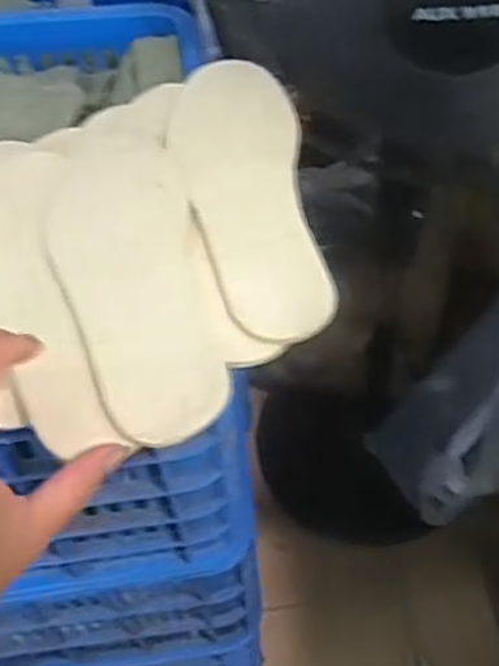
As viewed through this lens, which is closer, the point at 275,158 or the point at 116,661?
the point at 275,158

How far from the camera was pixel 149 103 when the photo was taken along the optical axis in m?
0.590

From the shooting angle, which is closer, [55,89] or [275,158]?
[275,158]

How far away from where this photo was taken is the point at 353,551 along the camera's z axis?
131.8 cm

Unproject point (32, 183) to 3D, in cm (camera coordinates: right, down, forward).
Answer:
(-15.3, -10.6, 53.6)

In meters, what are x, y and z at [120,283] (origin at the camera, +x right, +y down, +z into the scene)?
(-0.079, -0.031, 0.465)

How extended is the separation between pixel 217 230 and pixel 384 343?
685mm

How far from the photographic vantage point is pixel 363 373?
1164 millimetres

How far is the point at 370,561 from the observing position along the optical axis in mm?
1295

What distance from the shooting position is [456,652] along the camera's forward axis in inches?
44.53

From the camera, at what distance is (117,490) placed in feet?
1.843

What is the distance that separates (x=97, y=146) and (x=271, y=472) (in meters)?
0.926

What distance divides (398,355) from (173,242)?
0.736m

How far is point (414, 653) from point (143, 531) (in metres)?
0.726

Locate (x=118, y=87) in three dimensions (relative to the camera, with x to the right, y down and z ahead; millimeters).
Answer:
(-110, -207, 631)

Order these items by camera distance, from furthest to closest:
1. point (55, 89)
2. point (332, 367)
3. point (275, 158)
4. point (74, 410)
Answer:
1. point (332, 367)
2. point (55, 89)
3. point (275, 158)
4. point (74, 410)

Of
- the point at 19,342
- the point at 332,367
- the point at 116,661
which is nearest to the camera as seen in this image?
the point at 19,342

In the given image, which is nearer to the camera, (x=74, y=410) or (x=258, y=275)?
(x=74, y=410)

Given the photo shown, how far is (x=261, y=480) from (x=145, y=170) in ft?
3.133

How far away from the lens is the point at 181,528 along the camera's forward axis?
60.7 cm

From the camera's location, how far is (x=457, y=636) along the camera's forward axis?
113.4cm

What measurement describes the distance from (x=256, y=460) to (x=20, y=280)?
0.969 meters

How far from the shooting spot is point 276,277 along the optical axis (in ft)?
1.523
